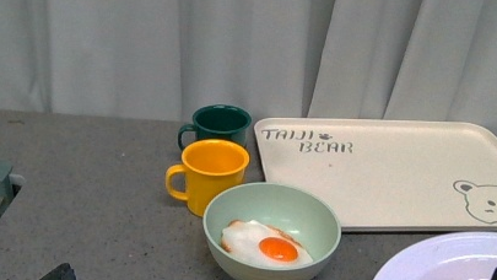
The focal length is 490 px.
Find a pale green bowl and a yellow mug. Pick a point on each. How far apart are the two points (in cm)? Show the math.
Pale green bowl: pixel (288, 209), depth ≈ 53.5 cm
Yellow mug: pixel (212, 166), depth ≈ 58.8 cm
Difference across the image ≈ 9.8 cm
Depth difference = 58.8 - 53.5 = 5.3 cm
Straight-line distance = √(difference across the image² + depth difference²) = √(9.8² + 5.3²) = 11.1 cm
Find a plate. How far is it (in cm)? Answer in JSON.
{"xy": [442, 265], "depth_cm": 49.2}
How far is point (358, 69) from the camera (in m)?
0.725
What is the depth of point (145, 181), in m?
0.637
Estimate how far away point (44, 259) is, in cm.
50.5
